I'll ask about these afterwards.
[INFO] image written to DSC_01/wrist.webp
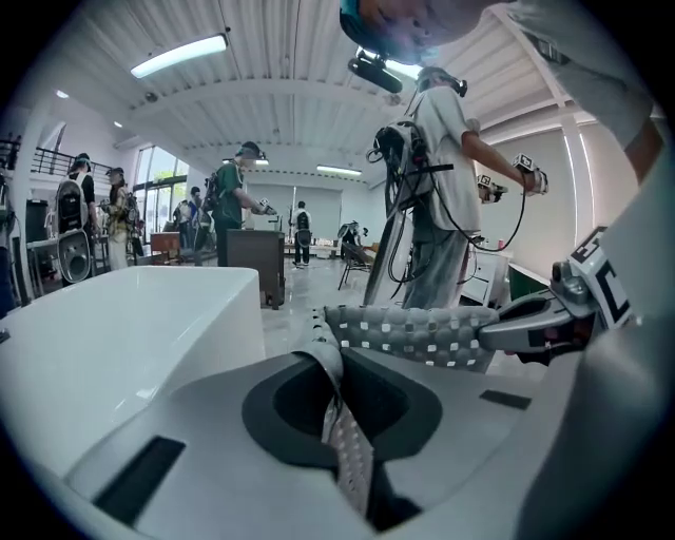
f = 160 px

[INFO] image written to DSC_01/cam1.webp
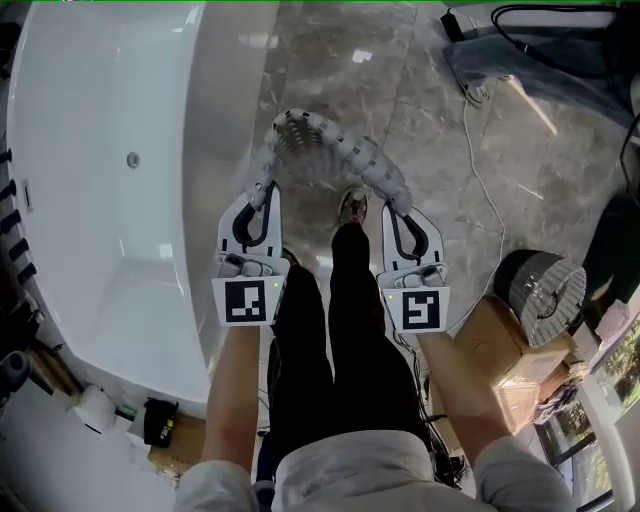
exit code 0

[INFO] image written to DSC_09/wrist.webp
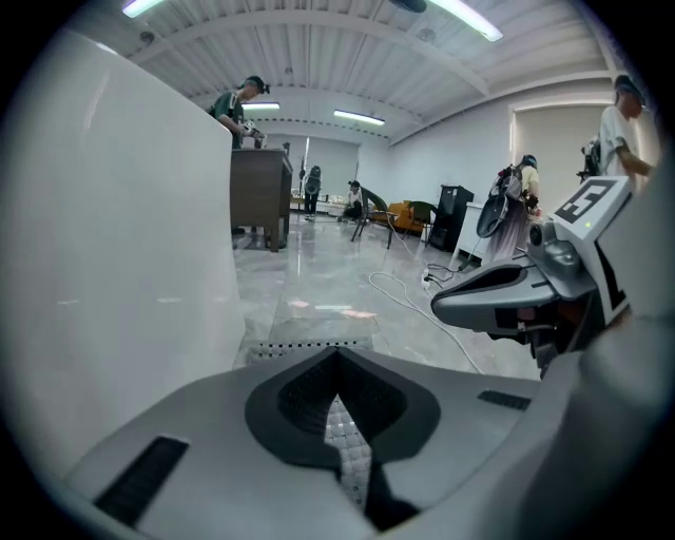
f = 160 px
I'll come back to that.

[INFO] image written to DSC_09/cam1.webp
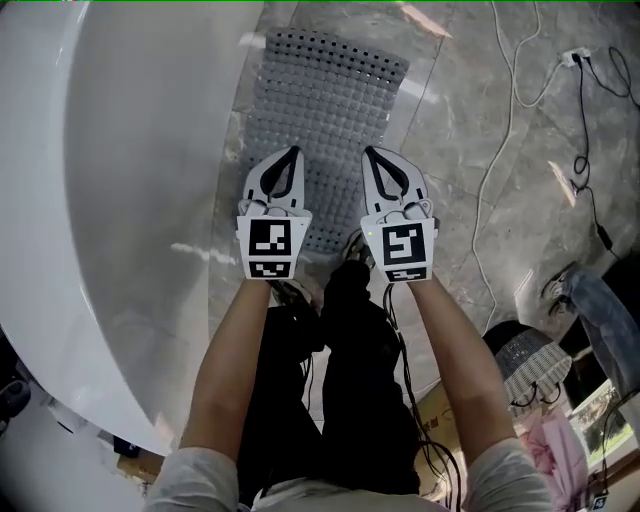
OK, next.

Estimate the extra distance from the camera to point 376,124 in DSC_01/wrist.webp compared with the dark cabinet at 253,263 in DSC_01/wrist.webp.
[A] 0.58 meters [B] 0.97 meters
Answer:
[B] 0.97 meters
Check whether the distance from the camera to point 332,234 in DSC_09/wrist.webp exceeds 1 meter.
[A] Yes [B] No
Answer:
[A] Yes
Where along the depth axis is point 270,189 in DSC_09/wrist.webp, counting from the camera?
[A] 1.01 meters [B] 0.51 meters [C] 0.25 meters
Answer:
[A] 1.01 meters
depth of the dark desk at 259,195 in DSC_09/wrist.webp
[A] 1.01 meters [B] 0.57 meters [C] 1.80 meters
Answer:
[A] 1.01 meters
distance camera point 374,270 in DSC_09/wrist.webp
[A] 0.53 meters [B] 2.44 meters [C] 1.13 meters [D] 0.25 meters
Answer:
[C] 1.13 meters
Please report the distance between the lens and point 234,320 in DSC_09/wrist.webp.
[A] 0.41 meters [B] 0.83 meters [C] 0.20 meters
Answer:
[A] 0.41 meters
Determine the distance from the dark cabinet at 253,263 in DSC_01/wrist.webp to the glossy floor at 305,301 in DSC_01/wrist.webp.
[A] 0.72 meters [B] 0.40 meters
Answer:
[A] 0.72 meters
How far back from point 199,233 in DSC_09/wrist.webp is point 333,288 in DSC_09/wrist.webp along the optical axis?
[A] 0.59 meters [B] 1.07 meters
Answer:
[A] 0.59 meters
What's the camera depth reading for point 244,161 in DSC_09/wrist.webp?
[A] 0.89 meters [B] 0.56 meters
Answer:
[A] 0.89 meters
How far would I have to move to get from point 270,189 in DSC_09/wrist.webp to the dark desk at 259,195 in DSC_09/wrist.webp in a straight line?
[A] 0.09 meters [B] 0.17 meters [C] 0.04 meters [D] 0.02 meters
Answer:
[A] 0.09 meters
